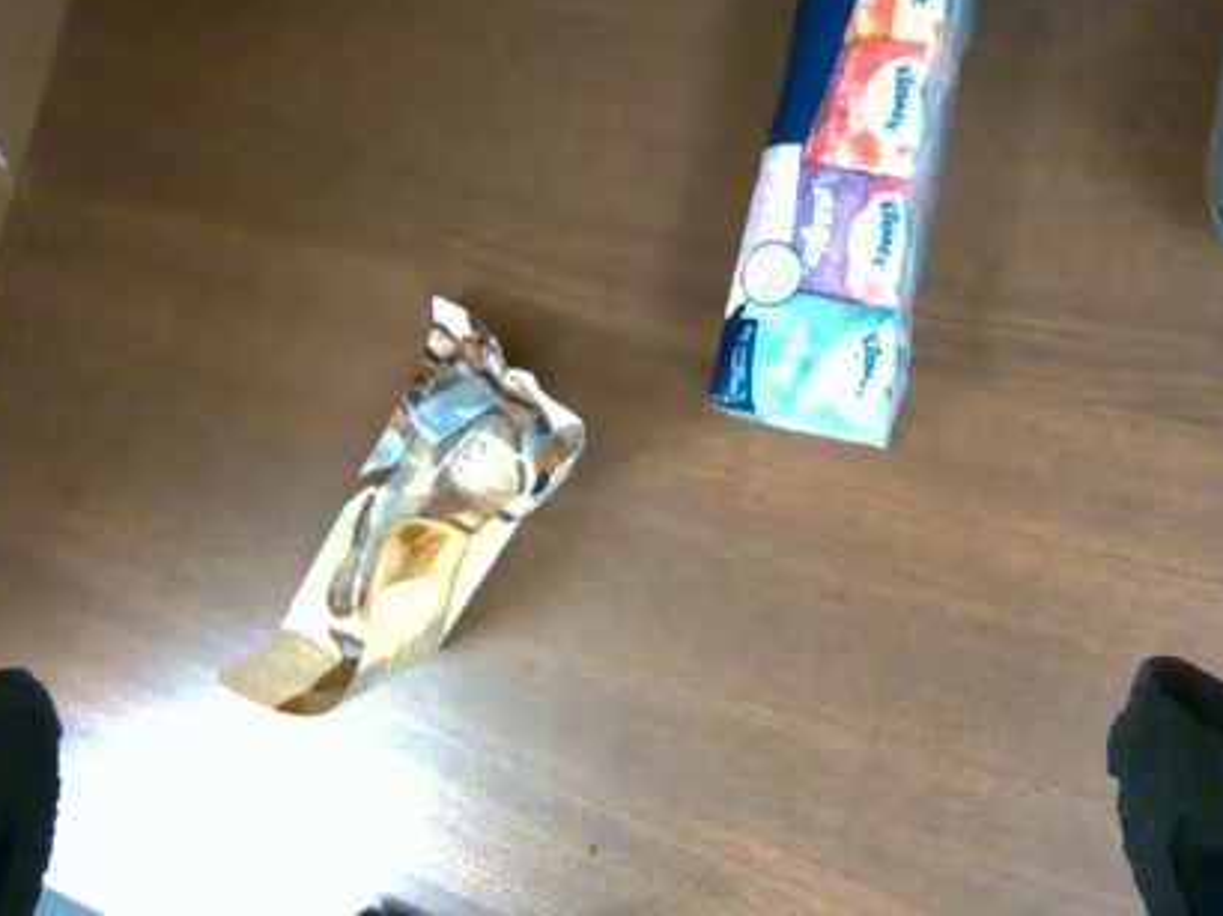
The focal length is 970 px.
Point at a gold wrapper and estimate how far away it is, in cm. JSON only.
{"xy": [481, 443], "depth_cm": 43.4}
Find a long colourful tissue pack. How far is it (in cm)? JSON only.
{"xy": [818, 320], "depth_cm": 38.9}
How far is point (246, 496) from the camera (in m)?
0.53
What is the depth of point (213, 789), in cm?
50.8
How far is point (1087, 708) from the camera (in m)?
0.40
